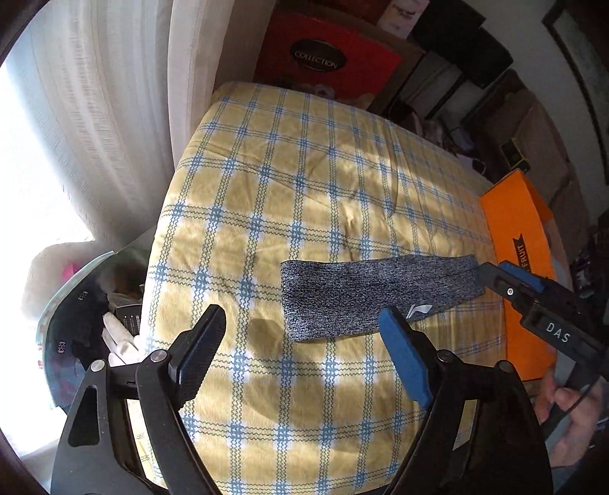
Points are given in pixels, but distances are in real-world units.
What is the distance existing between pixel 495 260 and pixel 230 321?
0.339 m

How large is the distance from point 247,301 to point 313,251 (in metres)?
0.057

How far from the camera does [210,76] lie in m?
0.163

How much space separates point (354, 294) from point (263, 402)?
3.64 inches

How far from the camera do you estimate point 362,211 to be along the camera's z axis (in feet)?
0.626

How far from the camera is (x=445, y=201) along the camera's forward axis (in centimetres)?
24.9

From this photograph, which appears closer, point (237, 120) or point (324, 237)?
point (324, 237)

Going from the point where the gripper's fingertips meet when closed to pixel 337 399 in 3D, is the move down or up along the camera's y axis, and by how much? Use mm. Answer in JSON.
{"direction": "down", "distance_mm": 65}

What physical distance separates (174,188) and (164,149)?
0.586ft

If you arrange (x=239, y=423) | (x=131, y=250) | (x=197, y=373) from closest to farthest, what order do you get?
(x=197, y=373), (x=239, y=423), (x=131, y=250)

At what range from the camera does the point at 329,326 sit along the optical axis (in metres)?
0.134

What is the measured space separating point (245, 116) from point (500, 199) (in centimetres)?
36.1

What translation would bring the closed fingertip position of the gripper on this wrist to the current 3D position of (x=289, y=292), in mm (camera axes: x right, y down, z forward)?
(-8, -7, 6)

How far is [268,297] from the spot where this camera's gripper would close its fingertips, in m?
0.025

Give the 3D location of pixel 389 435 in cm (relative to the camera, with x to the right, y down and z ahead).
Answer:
(6.4, 14.0, 12.2)

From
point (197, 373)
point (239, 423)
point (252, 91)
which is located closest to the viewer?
point (197, 373)

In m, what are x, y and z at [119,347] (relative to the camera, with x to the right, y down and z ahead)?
(-0.254, 0.142, 0.230)

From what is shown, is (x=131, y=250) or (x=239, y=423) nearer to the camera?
(x=239, y=423)

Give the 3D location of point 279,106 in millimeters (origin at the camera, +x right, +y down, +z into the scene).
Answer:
(-24, -147, 218)

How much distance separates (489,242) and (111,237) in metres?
0.587

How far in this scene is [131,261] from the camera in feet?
1.032

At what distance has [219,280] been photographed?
13.7 centimetres

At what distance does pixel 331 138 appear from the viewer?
0.714ft

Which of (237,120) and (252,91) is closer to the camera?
(237,120)

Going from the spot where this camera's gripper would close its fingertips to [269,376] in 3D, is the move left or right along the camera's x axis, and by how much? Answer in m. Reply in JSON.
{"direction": "left", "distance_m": 0.019}

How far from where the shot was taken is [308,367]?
13.3 cm

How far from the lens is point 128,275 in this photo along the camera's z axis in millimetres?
333
